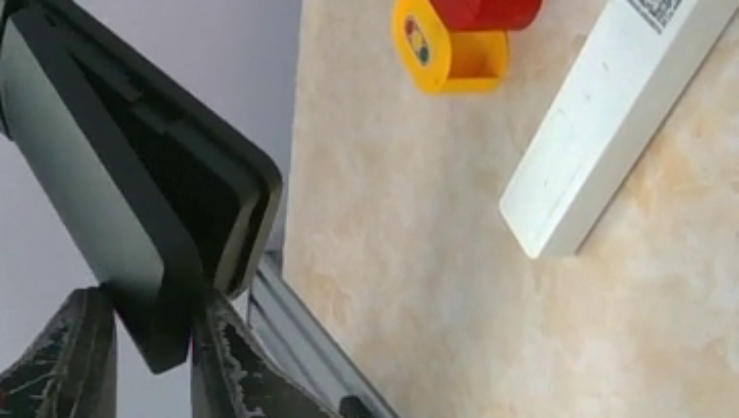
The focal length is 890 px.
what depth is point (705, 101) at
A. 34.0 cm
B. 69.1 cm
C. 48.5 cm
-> A. 34.0 cm
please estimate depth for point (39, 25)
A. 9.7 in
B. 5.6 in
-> B. 5.6 in
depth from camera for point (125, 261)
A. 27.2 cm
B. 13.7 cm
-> B. 13.7 cm
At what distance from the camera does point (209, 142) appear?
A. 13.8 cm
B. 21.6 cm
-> A. 13.8 cm
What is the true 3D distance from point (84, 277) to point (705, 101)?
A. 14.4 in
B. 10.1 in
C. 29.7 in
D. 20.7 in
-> D. 20.7 in
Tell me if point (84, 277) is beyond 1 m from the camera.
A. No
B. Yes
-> A. No
